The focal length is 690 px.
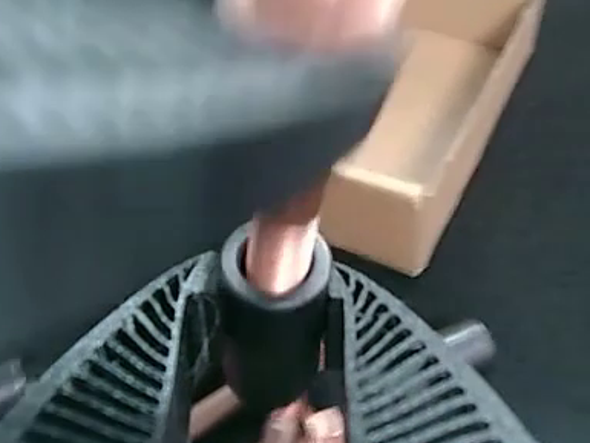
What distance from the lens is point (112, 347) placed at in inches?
4.04

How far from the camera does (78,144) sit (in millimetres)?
66

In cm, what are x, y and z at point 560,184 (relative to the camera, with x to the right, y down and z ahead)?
(11.0, -1.5, 28.4)

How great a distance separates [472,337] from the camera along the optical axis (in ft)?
0.733

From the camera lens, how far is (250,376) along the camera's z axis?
0.132 metres

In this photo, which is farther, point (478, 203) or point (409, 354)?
point (478, 203)

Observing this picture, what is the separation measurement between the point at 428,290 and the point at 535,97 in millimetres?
133

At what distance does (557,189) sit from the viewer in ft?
0.926

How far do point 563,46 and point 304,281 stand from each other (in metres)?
0.293

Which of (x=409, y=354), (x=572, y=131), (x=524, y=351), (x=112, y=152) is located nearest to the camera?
(x=112, y=152)

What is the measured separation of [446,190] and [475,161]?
49 mm

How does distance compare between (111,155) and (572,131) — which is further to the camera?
(572,131)

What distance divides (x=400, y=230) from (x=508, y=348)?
0.052 m

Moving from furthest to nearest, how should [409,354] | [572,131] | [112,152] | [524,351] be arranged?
1. [572,131]
2. [524,351]
3. [409,354]
4. [112,152]

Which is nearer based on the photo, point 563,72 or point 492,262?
point 492,262

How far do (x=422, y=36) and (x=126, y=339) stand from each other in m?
0.317

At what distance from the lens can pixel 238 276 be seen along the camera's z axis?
11.9 centimetres

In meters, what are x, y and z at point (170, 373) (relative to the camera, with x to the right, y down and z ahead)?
(-0.017, 0.021, 0.099)

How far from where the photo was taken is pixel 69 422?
9.0 centimetres

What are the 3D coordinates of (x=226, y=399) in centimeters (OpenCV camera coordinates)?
(-2.1, 5.4, 21.8)

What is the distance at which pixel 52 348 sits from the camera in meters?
0.242

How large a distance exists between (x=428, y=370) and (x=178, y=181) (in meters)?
0.047

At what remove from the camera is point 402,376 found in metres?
0.099
